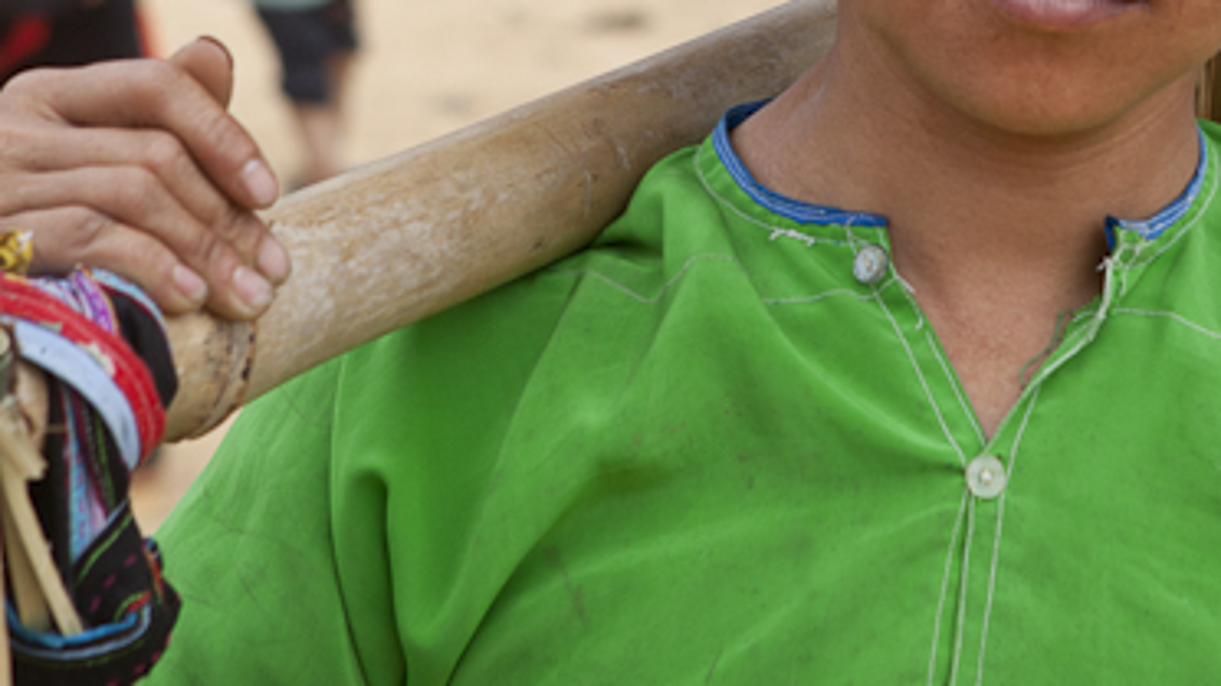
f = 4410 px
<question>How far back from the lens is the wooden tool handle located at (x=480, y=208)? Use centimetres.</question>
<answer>127.6 cm</answer>
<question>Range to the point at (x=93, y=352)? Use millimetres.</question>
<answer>1129 mm</answer>
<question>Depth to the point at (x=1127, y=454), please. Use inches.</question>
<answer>50.3 in</answer>
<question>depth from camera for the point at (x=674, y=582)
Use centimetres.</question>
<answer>126.0 cm</answer>
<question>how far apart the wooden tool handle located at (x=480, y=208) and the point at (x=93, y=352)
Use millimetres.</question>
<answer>173 mm</answer>
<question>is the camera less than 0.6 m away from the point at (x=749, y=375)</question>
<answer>nope</answer>
